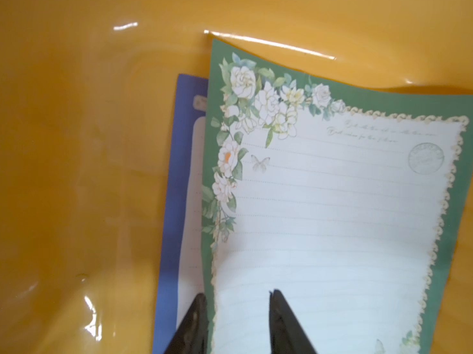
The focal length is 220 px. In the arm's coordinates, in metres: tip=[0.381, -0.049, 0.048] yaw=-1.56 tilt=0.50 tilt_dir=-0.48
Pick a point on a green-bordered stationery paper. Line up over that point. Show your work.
Green-bordered stationery paper: at (337, 167)
Going straight down, the gripper lands at: (231, 282)
Gap right in the image ≈ 0.062 m
Gap up in the image ≈ 0.055 m
Image right, in the arm's axes = (cos(yaw), sin(yaw)) = (cos(-1.56), sin(-1.56)) = (0.011, -1.000)
Image up, in the arm's axes = (-sin(yaw), cos(yaw)) = (1.000, 0.011)
Move = gap right × image right + gap up × image up = 0.062 × (0.011, -1.000) + 0.055 × (1.000, 0.011) = (0.056, -0.061) m
Target = tip + move = (0.381, -0.049) + (0.056, -0.061) = (0.437, -0.110) m
Distance to move = √(0.056² + (-0.061)²) = 0.083 m
Lined up already (within 0.02 m)? 0.083 ≥ 0.02, so no
